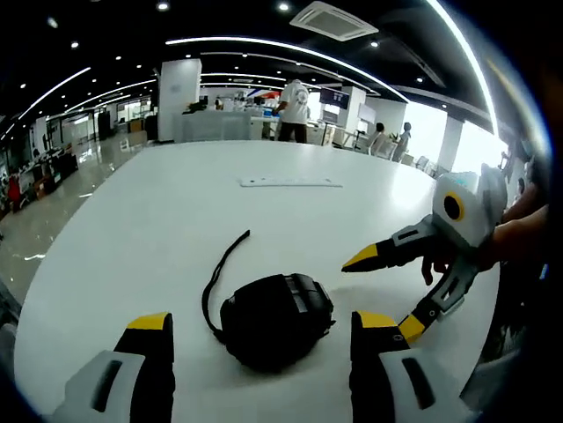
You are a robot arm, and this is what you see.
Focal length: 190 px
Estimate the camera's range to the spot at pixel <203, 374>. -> 11.9 cm.
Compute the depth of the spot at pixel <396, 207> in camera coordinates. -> 45.8 cm.
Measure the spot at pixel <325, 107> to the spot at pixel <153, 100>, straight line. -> 514.6 cm.
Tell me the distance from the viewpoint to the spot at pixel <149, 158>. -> 58.8 cm.
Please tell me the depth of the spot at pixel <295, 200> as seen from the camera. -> 40.0 cm.
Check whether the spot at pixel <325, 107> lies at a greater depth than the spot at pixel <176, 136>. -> Yes.
